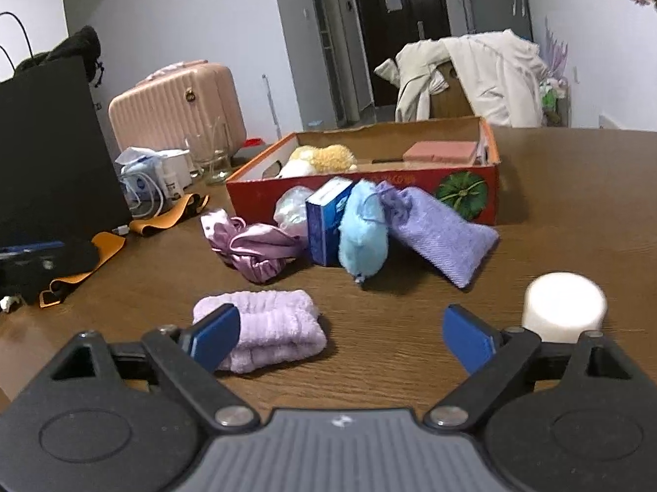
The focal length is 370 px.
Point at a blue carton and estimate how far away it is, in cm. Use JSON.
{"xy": [325, 224], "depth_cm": 34.5}
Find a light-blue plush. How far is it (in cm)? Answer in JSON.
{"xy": [365, 235], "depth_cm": 29.0}
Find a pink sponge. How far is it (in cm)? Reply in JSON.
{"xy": [440, 151], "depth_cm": 52.1}
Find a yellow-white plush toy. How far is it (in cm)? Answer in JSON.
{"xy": [322, 158], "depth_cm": 53.8}
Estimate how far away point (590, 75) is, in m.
1.330
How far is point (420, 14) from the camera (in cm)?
408.4
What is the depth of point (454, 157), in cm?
50.1
